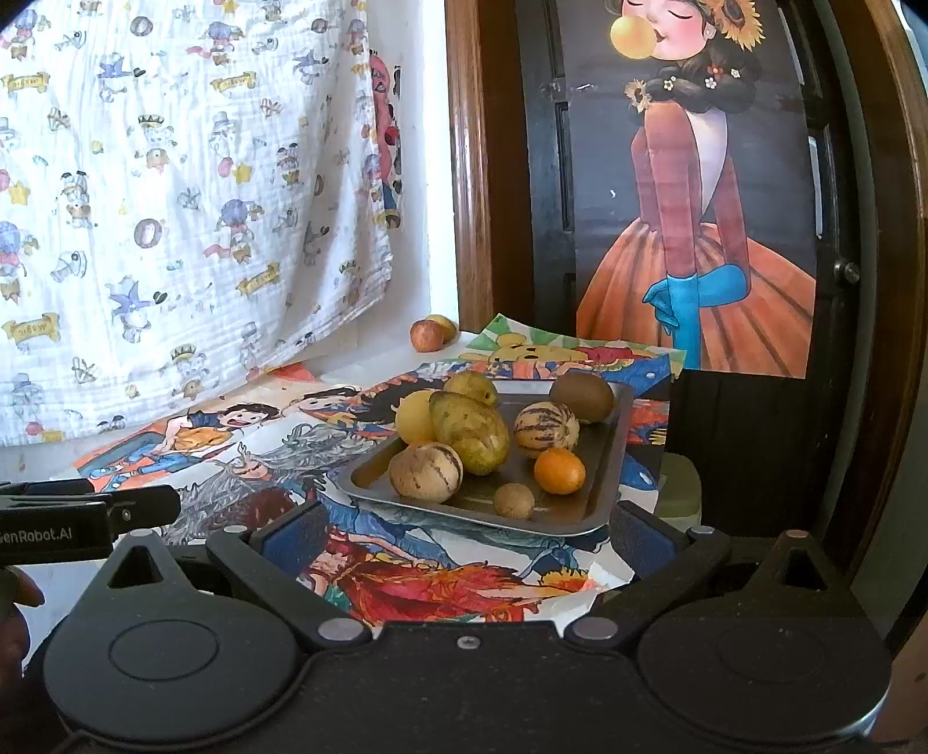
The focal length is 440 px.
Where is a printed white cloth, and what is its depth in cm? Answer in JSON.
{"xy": [195, 216], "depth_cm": 40.7}
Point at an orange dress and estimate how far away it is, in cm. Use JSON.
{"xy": [761, 333], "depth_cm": 83.6}
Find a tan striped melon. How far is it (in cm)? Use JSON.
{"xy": [546, 425], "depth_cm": 33.2}
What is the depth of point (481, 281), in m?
0.83
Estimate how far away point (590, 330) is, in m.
1.00
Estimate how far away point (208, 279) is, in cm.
44.3
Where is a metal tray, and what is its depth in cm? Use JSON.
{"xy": [607, 456], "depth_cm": 32.8}
